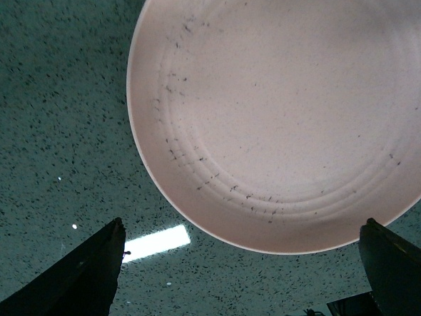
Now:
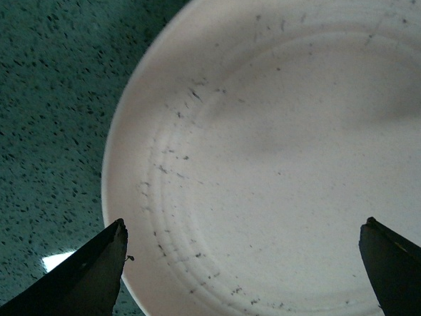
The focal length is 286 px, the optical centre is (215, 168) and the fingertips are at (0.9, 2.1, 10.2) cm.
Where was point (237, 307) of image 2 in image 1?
[235, 201]
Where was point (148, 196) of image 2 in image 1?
[160, 110]
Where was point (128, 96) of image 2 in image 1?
[138, 35]
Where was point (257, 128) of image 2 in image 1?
[235, 50]
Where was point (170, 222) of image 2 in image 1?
[177, 132]
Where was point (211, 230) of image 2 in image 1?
[209, 136]
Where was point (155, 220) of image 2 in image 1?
[166, 130]
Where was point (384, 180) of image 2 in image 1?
[335, 84]
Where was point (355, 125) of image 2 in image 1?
[308, 42]
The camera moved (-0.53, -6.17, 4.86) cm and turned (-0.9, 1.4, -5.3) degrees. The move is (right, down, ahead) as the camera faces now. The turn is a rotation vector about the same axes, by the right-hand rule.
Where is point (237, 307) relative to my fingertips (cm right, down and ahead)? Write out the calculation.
In image 1: (235, 201)
Lens distortion: small
With the camera's turn undone = (235, 201) rotated by (0.9, -1.4, 5.3) degrees = (225, 198)
Parallax in y = 198 - 307 = -109 px
Pixels from centre = 198 - 168 = 30 px
Depth = (focal length · move down - pixels from centre · move ahead) / parallax = (286 · (-6.17) - 30 · 4.86) / (-109) = (-1764.62 - 145.8) / (-109) = -1910.42 / (-109) = 17.5 cm
Right of the camera = (x - centre x) · depth / focal length = (237 - 215) · 17.5 / 286 = 1.3 cm
Down from the camera = (y - centre y) · depth / focal length = (307 - 168) · 17.5 / 286 = 8.5 cm
From the fingertips = (right, down, depth) - fingertips = (1.3, 8.5, 17.5) - (0.9, 2.1, 10.2) = (0.4, 6.4, 7.3) cm
Would closing now pinch that exact spot? no
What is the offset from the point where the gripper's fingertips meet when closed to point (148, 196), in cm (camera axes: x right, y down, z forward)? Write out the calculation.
In image 1: (160, 110)
Lens distortion: small
With the camera's turn undone = (160, 110) rotated by (0.9, -1.4, 5.3) degrees = (158, 100)
Parallax in y = 100 - 196 = -96 px
Pixels from centre = 100 - 168 = -68 px
Depth = (focal length · move down - pixels from centre · move ahead) / parallax = (286 · (-6.17) - (-68) · 4.86) / (-96) = (-1764.62 - (-330.48)) / (-96) = -1434.14 / (-96) = 14.9 cm
Right of the camera = (x - centre x) · depth / focal length = (148 - 215) · 14.9 / 286 = -3.5 cm
Down from the camera = (y - centre y) · depth / focal length = (196 - 168) · 14.9 / 286 = 1.5 cm
From the fingertips = (right, down, depth) - fingertips = (-3.5, 1.5, 14.9) - (0.9, 2.1, 10.2) = (-4.4, -0.6, 4.7) cm
Would closing now pinch that exact spot? no
